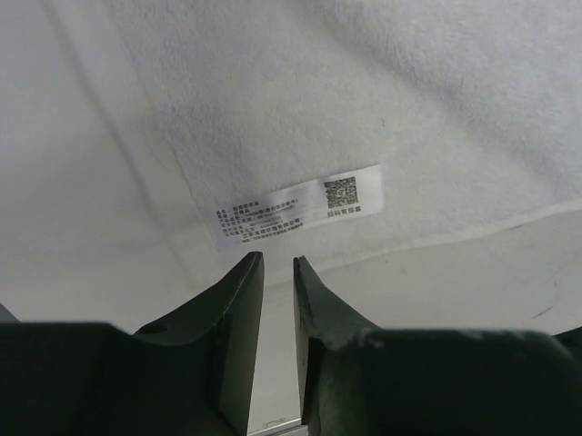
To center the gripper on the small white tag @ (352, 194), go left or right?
Right
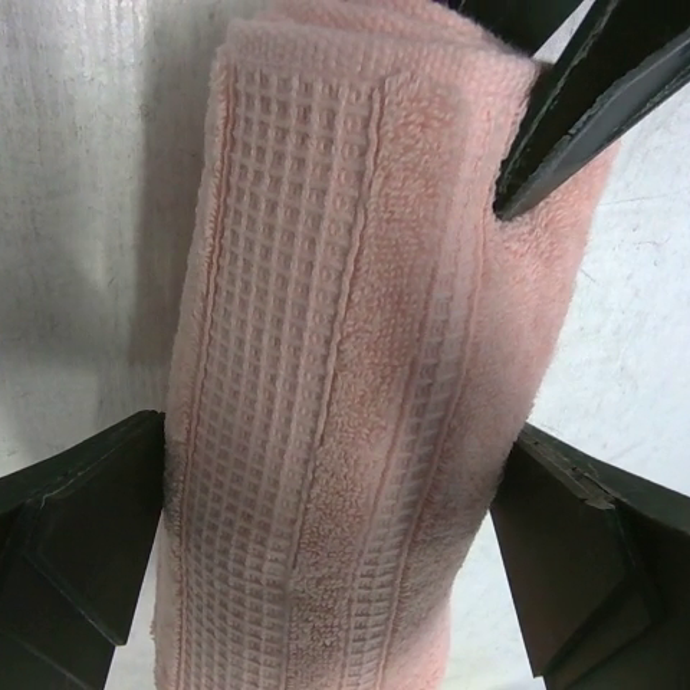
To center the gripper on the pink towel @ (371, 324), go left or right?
Right
